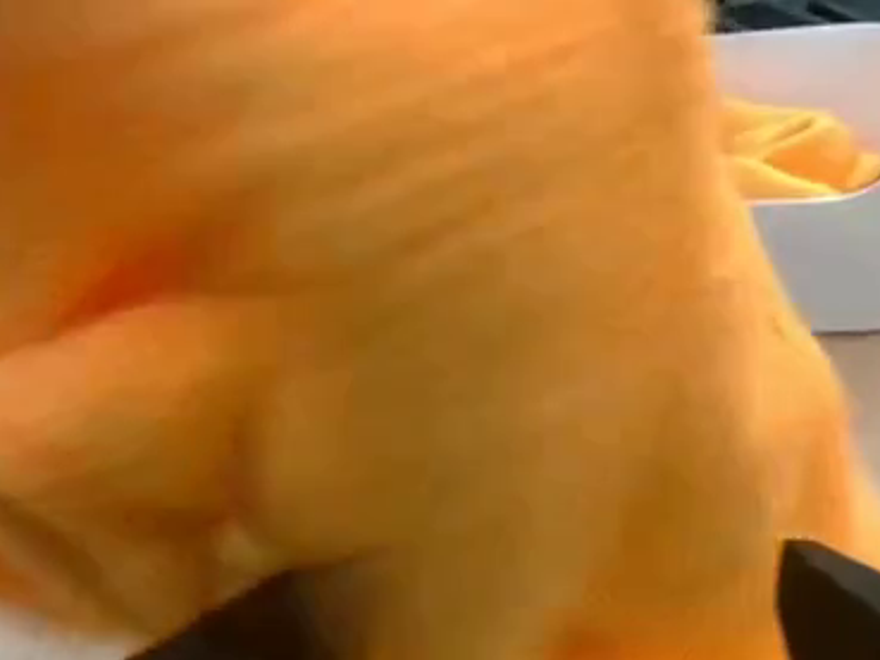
the small white plastic bin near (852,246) forward distance from tips along the gripper's pointing direction (centimetres): 18.2
gripper line to the small white plastic bin, vertical (wrist cam) (centimetres; count up as positive): +2.0
the towel near (306,296) side-to-side offset from the jaws (centimetres; positive means right): -3.2
left or right from the jaws to the small white plastic bin: right
